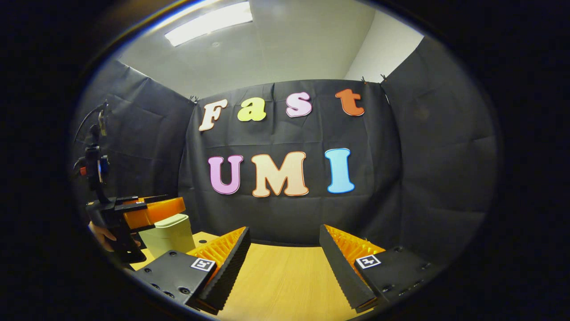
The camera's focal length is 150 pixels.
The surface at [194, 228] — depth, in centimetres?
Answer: Somewhere near 99.9 cm.
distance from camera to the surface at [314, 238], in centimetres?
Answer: Estimated at 82.0 cm.
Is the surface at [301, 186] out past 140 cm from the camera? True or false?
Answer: False.
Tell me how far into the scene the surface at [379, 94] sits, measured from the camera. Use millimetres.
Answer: The surface at [379, 94] sits about 849 mm away.
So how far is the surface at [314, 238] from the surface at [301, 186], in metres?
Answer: roughly 0.384 m
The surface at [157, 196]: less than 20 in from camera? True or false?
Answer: False.
